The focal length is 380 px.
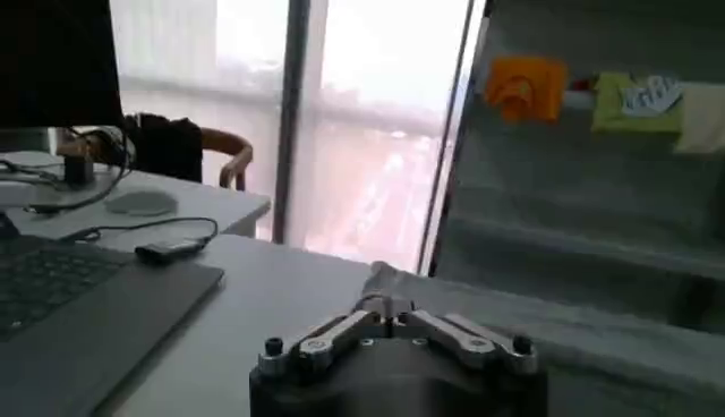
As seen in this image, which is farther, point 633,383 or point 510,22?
point 510,22

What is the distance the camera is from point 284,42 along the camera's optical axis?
1595mm

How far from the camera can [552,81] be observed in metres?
0.898

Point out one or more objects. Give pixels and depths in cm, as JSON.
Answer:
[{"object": "grey cloth", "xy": [544, 330], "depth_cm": 43.4}]

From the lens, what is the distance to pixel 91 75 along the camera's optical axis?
0.708 meters

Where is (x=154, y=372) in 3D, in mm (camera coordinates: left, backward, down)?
(166, -295, 127)

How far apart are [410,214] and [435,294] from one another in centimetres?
118.5

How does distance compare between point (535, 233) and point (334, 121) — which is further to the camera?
point (334, 121)

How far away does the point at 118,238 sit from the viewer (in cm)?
49.9

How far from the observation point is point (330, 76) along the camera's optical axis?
1585 millimetres

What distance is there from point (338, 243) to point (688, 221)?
1341 mm

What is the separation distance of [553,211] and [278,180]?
1.162 metres

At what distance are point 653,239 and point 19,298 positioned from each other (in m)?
1.367

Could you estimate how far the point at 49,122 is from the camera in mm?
672

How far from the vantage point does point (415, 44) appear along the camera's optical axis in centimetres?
146.7

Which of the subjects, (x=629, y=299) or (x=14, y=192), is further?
(x=629, y=299)

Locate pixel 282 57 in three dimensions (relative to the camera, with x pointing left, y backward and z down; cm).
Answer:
(35.3, -162.1, -67.7)

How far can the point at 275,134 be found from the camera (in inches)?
67.66
